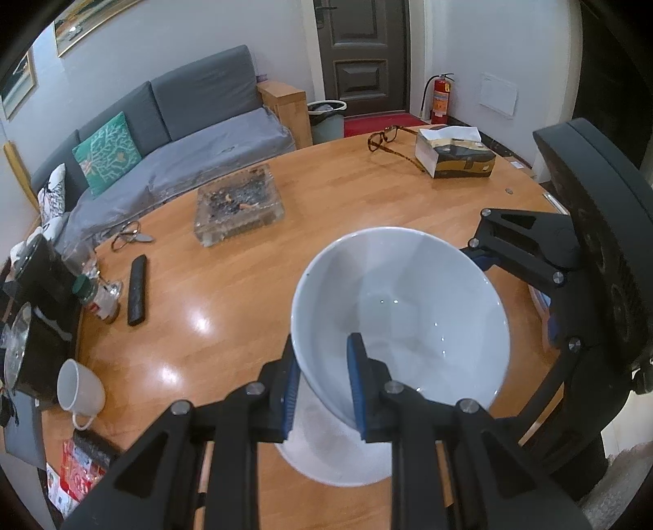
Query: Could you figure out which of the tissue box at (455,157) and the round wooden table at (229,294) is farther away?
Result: the tissue box
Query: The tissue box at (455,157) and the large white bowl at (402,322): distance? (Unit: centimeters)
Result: roughly 40.0 cm
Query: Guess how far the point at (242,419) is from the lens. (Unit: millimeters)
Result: Roughly 64 mm.
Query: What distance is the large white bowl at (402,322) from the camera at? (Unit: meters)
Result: Roughly 0.165 m.
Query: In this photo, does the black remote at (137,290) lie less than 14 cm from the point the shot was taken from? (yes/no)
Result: no
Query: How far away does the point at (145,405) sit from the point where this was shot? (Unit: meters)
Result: Looks like 0.231 m.
